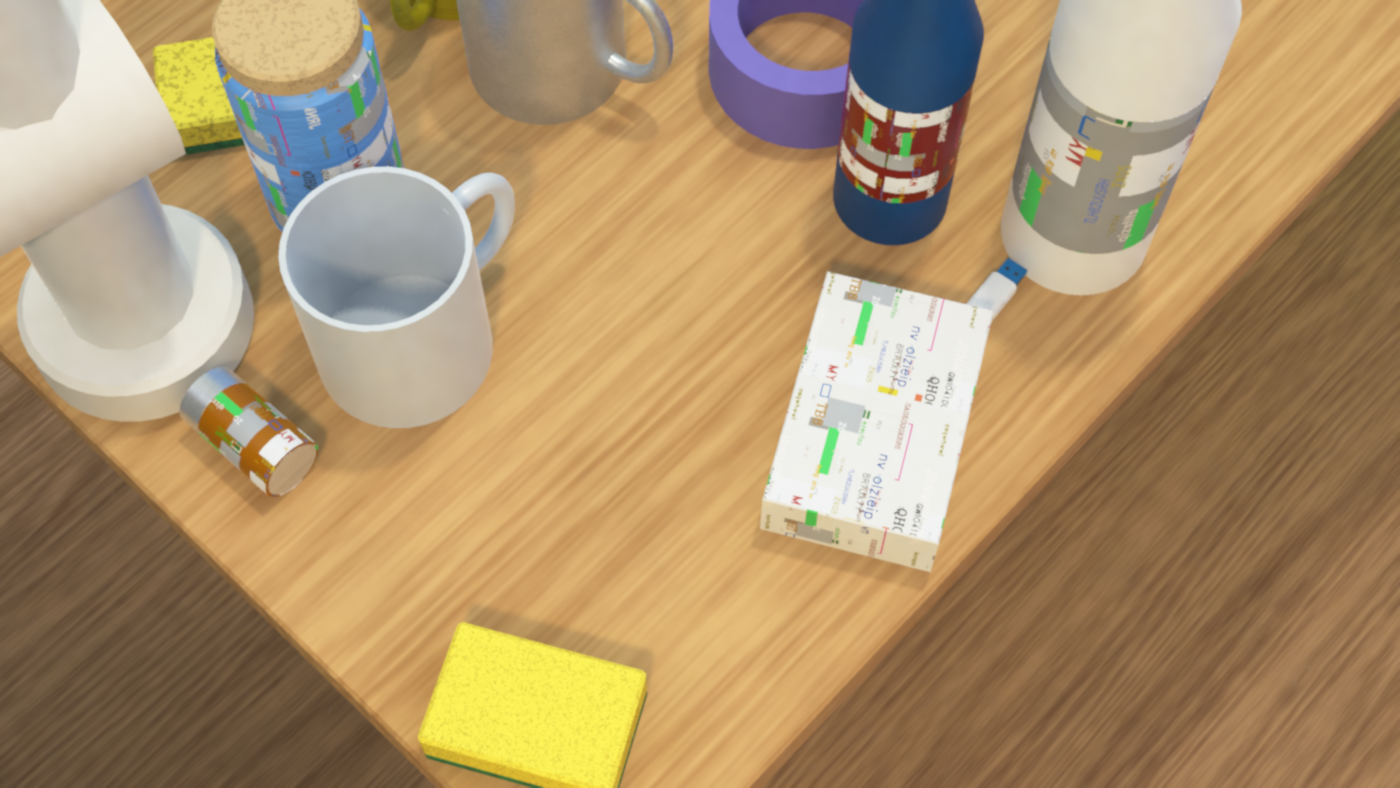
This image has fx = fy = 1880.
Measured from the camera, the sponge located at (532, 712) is eighty-two centimetres away.
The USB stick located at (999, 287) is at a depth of ninety-five centimetres.
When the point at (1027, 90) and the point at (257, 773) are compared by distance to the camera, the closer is the point at (1027, 90).
